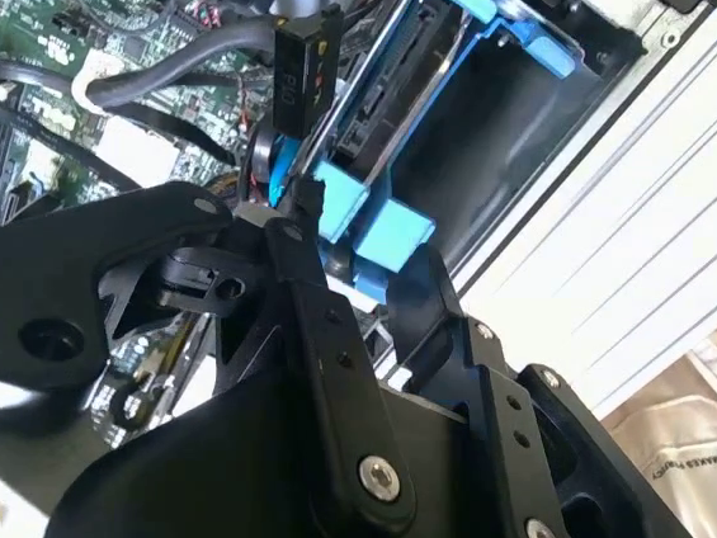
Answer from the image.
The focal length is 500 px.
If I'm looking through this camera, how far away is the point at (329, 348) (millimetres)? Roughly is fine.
81
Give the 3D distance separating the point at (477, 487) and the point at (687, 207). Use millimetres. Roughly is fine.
356
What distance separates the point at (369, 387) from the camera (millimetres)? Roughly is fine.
78
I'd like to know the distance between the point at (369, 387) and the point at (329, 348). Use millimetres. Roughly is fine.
9
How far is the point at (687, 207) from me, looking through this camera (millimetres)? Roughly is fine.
353
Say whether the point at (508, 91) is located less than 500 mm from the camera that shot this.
yep
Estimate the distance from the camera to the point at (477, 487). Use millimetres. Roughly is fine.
78
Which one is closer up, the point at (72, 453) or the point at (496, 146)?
point at (72, 453)
